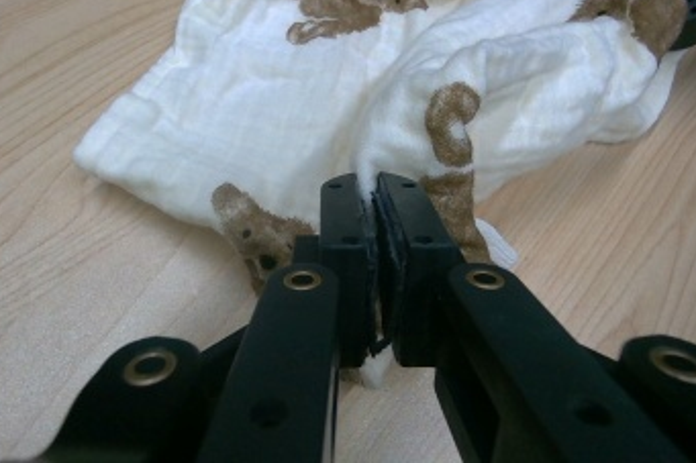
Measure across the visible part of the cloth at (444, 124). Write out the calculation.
Physical size ≈ 20.8 cm
Opposite edges: (94, 124), (650, 124)
Size in the image = 650 − 94 = 556 px
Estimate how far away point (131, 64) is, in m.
0.166
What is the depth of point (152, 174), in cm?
12.9
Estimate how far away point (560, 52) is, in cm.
13.1
